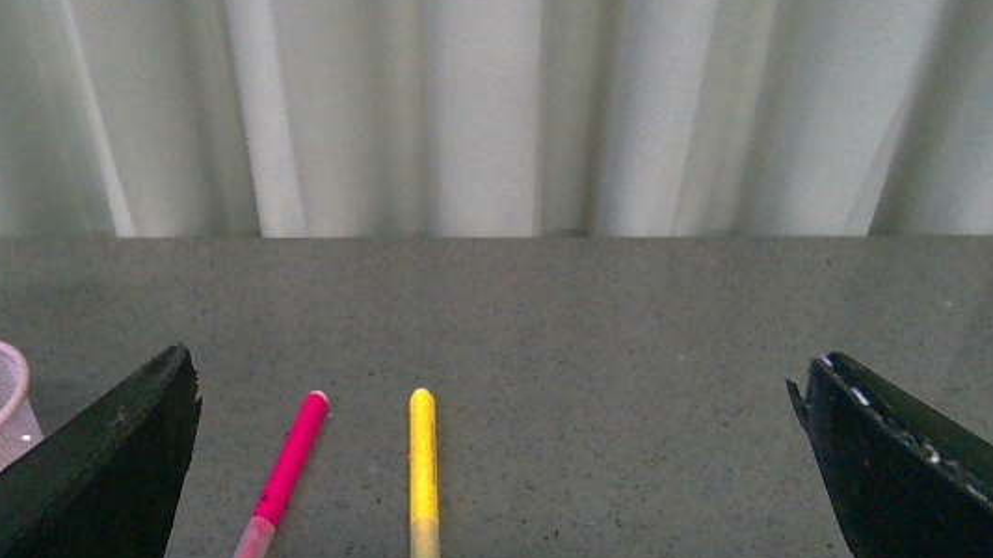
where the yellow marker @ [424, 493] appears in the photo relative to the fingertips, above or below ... Below
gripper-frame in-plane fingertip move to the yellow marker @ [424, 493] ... Left 1.1 centimeters; down 26.2 centimeters
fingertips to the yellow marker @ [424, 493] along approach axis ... 19.0 centimeters
